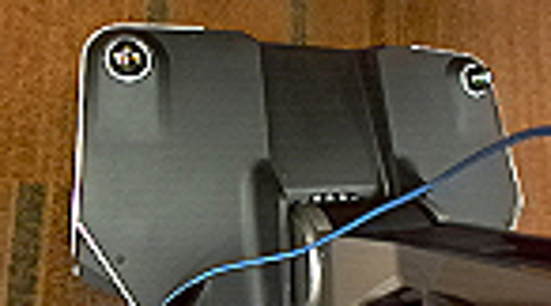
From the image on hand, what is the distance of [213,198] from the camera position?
0.41 meters

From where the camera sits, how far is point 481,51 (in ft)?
3.29

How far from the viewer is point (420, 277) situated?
0.23 meters

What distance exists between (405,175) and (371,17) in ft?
1.80

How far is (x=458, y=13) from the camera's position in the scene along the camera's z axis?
990 mm

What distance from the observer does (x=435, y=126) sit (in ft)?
1.77

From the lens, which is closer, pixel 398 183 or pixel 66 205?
pixel 398 183

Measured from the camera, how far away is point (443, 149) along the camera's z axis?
53.4 centimetres

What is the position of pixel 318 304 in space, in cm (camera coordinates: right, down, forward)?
(4.3, 15.0, 34.4)

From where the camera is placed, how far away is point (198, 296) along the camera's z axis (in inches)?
4.24

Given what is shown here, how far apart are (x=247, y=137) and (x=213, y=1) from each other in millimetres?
449

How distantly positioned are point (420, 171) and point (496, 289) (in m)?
0.34

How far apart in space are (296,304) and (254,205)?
11.6 centimetres

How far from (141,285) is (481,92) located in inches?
22.62

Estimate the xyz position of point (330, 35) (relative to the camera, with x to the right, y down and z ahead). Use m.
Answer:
(0.131, -0.284, 0.834)

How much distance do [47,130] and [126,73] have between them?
32.6 cm

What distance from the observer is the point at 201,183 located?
0.41 meters

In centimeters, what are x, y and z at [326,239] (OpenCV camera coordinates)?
(4.7, 8.1, 32.0)

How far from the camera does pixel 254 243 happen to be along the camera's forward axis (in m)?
0.40

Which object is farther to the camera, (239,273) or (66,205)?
(66,205)

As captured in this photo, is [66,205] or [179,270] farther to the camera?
[66,205]

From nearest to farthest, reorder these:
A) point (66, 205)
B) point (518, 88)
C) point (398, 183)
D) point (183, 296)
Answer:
point (183, 296) → point (398, 183) → point (66, 205) → point (518, 88)

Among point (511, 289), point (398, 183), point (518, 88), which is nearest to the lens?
point (511, 289)
